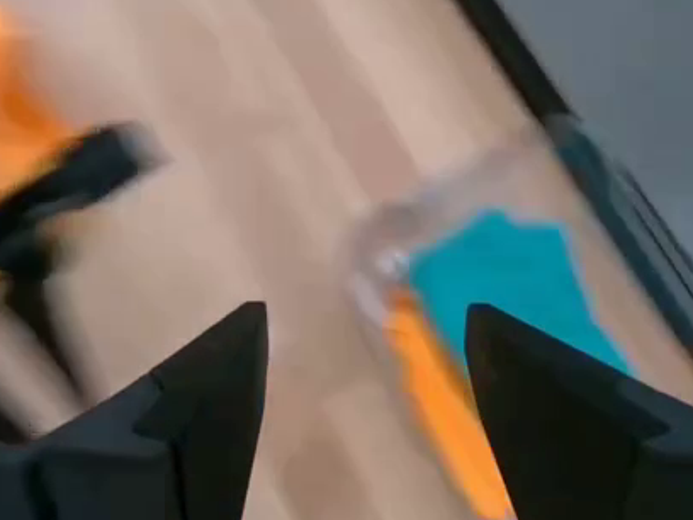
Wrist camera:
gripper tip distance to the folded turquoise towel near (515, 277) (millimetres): 231
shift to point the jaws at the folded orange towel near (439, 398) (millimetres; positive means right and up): (+54, -153)
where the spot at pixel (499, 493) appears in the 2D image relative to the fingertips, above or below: below
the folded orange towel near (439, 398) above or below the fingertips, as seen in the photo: below
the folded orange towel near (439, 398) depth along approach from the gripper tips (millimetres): 182
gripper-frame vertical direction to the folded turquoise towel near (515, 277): down
